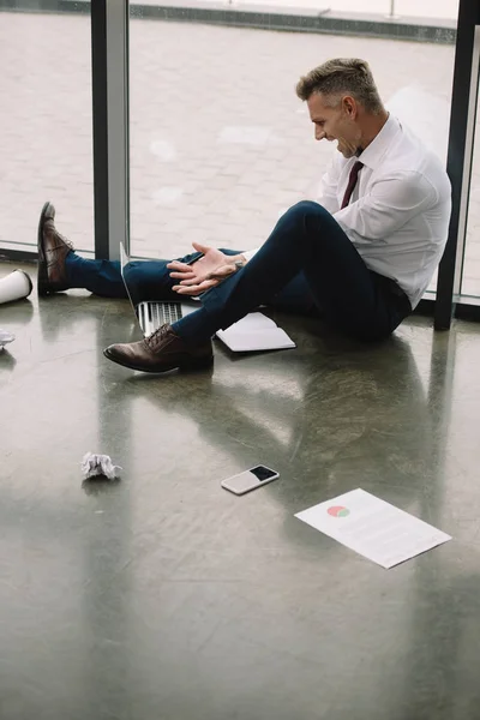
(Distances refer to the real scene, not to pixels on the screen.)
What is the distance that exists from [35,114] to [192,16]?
89 centimetres

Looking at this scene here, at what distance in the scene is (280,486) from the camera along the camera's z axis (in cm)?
314

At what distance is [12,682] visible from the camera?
229 centimetres

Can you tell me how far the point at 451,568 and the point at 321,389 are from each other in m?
1.18

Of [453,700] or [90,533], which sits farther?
[90,533]

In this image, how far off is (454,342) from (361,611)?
1.95 meters

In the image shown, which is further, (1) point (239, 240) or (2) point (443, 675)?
(1) point (239, 240)

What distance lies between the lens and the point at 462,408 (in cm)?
370

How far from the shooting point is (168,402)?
145 inches

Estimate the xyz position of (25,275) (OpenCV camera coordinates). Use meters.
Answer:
(-0.91, -0.36, 4.64)

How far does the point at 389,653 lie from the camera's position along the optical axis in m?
2.42

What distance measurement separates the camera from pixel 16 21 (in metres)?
4.93

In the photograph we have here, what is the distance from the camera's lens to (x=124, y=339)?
14.0ft

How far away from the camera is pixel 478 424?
358 cm

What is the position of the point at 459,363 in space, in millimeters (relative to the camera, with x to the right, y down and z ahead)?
(820, 11, 4105)

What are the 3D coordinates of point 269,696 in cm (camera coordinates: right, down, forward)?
(6, 70, 227)

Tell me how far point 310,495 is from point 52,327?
1663 millimetres

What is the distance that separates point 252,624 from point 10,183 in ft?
10.8

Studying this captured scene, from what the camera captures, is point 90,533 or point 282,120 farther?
point 282,120

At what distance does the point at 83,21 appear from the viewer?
481 cm

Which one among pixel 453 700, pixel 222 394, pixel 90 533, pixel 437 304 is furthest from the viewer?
pixel 437 304

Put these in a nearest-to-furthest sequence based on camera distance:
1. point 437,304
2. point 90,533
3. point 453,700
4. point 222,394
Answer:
1. point 453,700
2. point 90,533
3. point 222,394
4. point 437,304

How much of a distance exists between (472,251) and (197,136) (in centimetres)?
131
